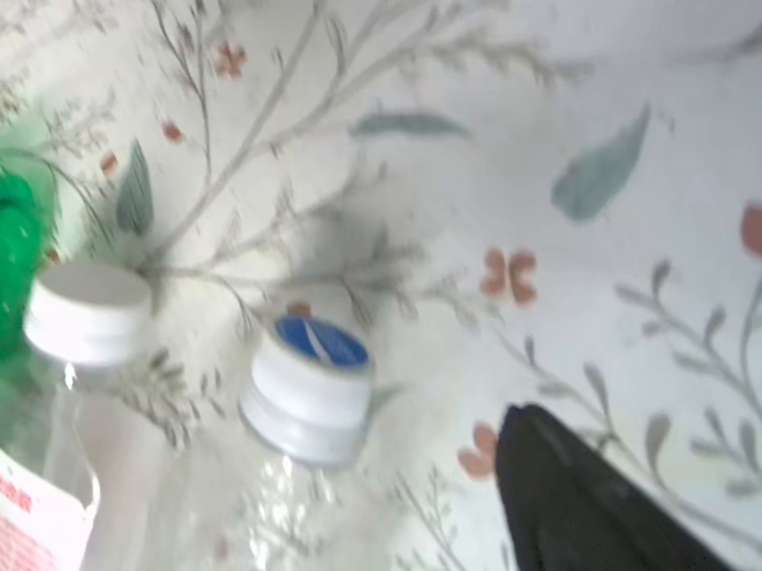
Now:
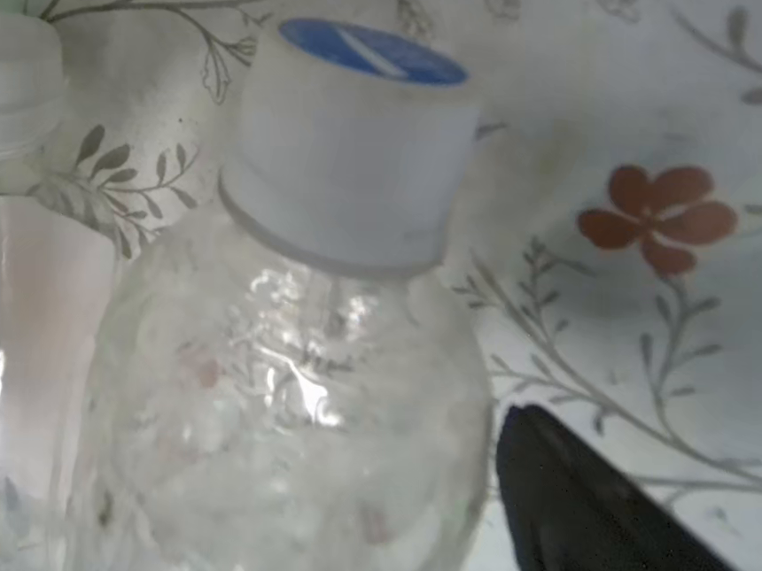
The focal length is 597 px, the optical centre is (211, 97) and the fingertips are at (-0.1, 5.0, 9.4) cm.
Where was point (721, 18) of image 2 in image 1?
[522, 341]
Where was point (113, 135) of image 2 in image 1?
[174, 356]
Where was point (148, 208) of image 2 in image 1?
[192, 412]
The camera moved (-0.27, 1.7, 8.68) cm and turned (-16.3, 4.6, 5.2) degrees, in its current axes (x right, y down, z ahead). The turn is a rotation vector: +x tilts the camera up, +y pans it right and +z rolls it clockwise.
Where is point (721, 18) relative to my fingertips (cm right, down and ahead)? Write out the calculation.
Same point in image 1: (522, 341)
Lens distortion: small
Corrected for the turn = (522, 341) rotated by (16.3, -4.6, -5.2) degrees = (458, 130)
Disparity in x = 458 - 721 = -263 px
Pixels from centre = 458 - 211 = 247 px
Depth = (focal length * move right - pixels from centre * move ahead) / disparity = (597 * (-0.27) - 247 * 8.68) / (-263) = (-161.19 - 2143.96) / (-263) = -2305.15 / (-263) = 8.8 cm
Right of the camera = (x - centre x) * depth / focal length = (721 - 211) * 8.8 / 597 = 7.5 cm
Down from the camera = (y - centre y) * depth / focal length = (18 - 97) * 8.8 / 597 = -1.2 cm
Offset = (right, down, depth) - fingertips = (7.5, -1.2, 8.8) - (-0.1, 5.0, 9.4) = (7.6, -6.2, -0.6) cm
Between the fingers? no
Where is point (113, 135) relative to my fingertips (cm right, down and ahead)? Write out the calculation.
Same point in image 1: (174, 356)
Lens distortion: small, but non-square pixels can throw off triangulation
Depth ≈ 13.9 cm
Right of the camera = (x - centre x) * depth / focal length = (113 - 211) * 13.9 / 597 = -2.3 cm
Down from the camera = (y - centre y) * depth / focal length = (135 - 97) * 13.9 / 597 = 0.9 cm
Offset = (right, down, depth) - fingertips = (-2.3, 0.9, 13.9) - (-0.1, 5.0, 9.4) = (-2.2, -4.1, 4.5) cm
Between the fingers? no
